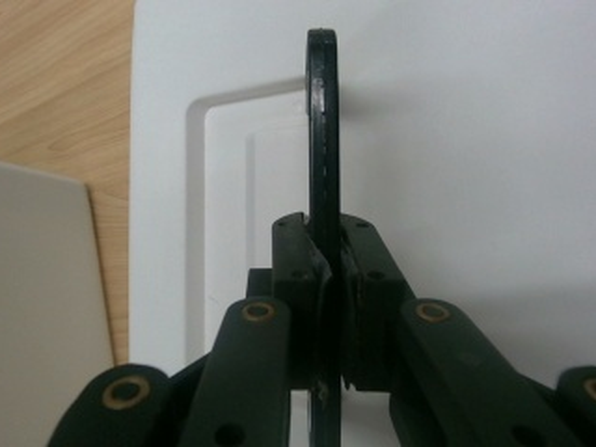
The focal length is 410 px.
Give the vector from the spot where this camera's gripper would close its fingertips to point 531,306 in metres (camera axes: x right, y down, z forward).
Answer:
(0.084, 0.025, 0.045)

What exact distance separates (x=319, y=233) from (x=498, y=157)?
0.11 metres

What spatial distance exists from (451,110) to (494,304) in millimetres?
83

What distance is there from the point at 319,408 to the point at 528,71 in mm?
153

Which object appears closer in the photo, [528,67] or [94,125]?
[528,67]

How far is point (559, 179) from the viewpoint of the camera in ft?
0.51

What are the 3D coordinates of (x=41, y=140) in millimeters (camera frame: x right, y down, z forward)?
(-236, -76, 363)

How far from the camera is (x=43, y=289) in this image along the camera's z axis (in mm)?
261

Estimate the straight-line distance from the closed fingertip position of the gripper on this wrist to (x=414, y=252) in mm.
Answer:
81

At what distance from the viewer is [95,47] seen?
1.113 ft

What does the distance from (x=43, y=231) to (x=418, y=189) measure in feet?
0.82

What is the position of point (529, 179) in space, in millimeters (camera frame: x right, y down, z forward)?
(91, -17, 162)

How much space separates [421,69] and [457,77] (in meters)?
0.01

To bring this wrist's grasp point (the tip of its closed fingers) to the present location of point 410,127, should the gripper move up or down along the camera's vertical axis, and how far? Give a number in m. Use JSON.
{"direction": "up", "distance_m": 0.049}

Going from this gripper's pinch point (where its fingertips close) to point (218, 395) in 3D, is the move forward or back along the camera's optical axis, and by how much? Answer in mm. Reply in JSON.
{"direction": "back", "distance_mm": 59}

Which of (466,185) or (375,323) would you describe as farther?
(466,185)

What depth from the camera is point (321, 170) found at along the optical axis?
0.303ft

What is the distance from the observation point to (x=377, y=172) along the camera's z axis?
18.7 centimetres

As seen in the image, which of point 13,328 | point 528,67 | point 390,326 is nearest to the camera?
point 390,326

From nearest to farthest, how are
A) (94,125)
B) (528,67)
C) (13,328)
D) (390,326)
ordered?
(390,326) < (528,67) < (13,328) < (94,125)

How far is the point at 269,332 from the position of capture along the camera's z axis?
0.223 ft

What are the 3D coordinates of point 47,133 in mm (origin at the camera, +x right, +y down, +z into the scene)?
(-229, -82, 360)

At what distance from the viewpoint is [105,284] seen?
0.31m

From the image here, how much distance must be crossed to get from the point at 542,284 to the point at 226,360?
0.14 meters

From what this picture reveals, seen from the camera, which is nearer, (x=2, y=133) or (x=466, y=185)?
(x=466, y=185)

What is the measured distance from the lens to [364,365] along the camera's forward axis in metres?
0.08

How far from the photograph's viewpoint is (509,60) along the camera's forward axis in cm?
16.6
